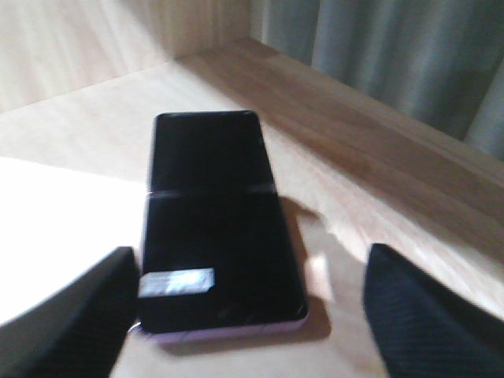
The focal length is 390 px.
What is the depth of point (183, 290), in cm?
18.5
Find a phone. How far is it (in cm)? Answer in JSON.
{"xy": [211, 213], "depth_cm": 22.7}
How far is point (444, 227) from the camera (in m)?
0.23
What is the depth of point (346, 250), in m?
0.22
